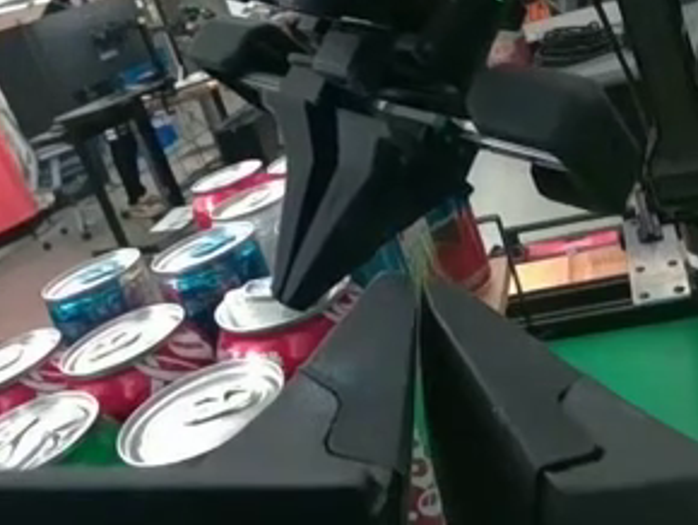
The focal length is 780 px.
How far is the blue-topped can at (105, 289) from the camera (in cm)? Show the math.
Physical span ≈ 4.9 cm
Endpoints: (50, 316), (145, 270)
Span in pixels = √((145 - 50)² + (316 - 270)²) = 106 px
Depth = focal length · physical span / span in pixels = 780 · 4.9 / 106 = 36.1 cm
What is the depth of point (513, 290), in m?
0.820
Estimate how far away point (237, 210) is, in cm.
45.8
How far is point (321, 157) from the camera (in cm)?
29.1
